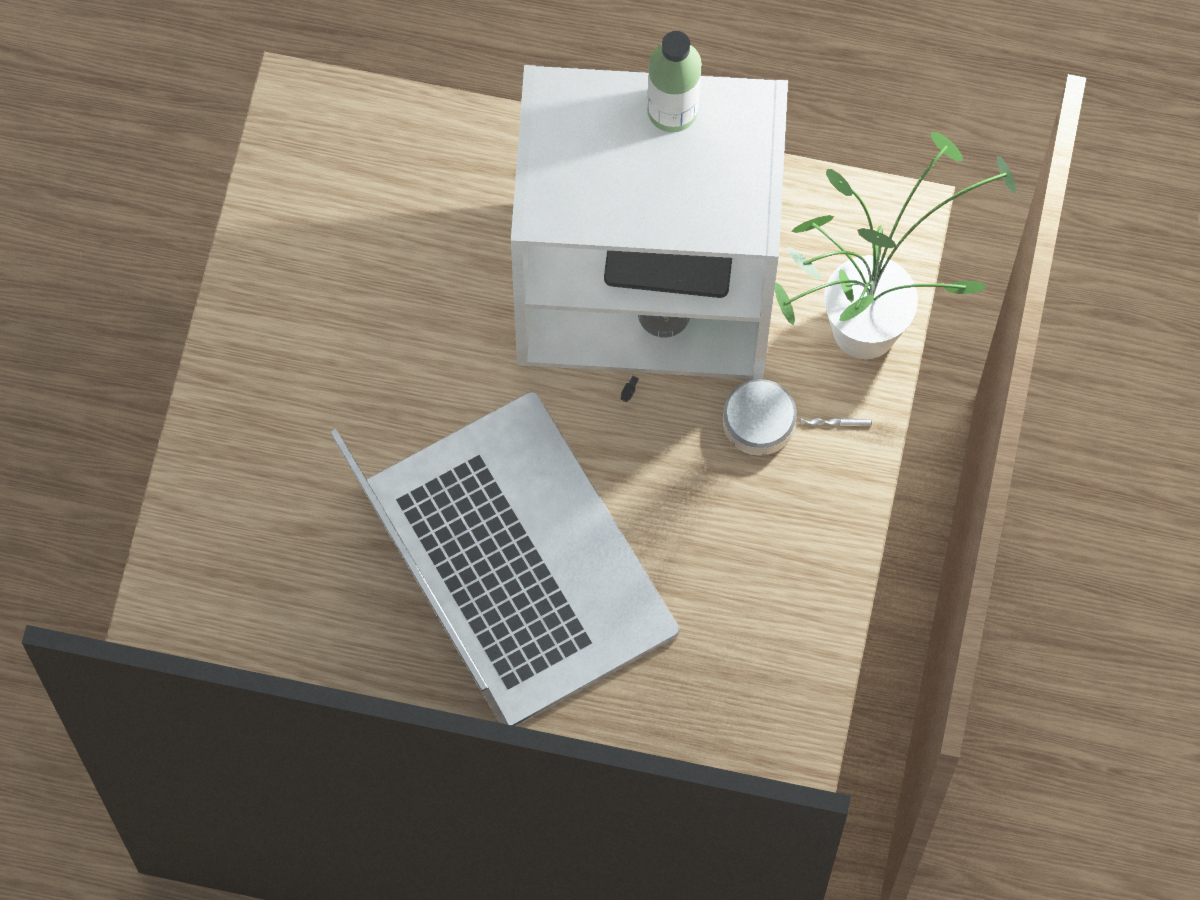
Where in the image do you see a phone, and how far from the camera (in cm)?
[669,273], 415.3 cm

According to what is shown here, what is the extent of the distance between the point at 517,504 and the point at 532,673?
0.669 feet

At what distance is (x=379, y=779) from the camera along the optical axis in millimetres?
4055

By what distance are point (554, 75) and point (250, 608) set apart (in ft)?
2.346

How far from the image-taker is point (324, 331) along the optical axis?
4.348 meters

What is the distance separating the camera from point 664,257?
4.160 m

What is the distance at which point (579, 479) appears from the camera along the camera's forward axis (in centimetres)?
427.5

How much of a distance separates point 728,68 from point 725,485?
109.8 cm

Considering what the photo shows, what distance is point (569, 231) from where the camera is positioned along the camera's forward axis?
398.0cm

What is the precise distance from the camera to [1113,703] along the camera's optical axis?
4910mm

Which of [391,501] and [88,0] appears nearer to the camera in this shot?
[391,501]

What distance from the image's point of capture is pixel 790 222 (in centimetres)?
439.6

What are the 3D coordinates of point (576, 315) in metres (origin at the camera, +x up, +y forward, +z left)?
(0.158, 4.343, 0.028)

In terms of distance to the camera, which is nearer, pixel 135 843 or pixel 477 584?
pixel 477 584

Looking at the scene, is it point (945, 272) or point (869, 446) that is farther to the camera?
point (945, 272)

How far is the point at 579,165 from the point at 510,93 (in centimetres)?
121.7

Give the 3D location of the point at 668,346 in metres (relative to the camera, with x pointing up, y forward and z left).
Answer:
(0.121, 4.330, -0.080)

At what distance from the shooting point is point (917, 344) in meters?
4.345
